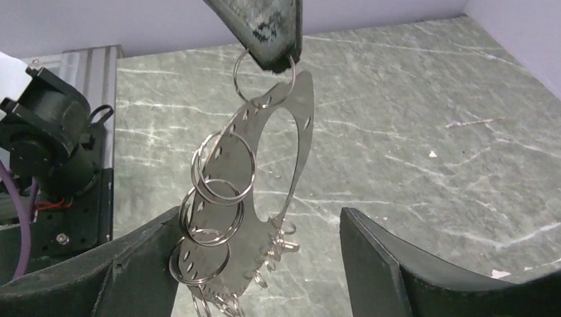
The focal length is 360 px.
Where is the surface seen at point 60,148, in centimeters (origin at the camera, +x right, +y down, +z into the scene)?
(-21.8, -1.0, 35.4)

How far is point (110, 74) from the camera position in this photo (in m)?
0.594

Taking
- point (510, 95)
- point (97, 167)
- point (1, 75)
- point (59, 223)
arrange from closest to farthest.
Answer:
point (1, 75)
point (59, 223)
point (97, 167)
point (510, 95)

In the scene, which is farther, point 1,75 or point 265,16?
point 1,75

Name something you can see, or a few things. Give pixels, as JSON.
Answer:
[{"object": "keyring", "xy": [297, 150]}]

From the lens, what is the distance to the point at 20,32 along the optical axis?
584 mm

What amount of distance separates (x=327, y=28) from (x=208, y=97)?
0.309 m

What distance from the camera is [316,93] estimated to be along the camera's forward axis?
58.2cm

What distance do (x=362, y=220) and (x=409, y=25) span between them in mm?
705

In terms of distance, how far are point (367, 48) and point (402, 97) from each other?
137 mm

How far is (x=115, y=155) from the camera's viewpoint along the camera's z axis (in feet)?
1.606

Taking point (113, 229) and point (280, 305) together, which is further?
point (113, 229)

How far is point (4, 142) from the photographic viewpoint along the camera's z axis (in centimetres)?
34.2

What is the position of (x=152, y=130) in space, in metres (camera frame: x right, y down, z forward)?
(-0.186, -0.041, 0.520)

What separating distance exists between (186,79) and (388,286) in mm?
566

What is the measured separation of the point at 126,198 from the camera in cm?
44.7

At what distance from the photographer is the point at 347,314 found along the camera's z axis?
0.365 m

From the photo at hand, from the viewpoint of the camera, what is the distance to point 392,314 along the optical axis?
0.268 feet
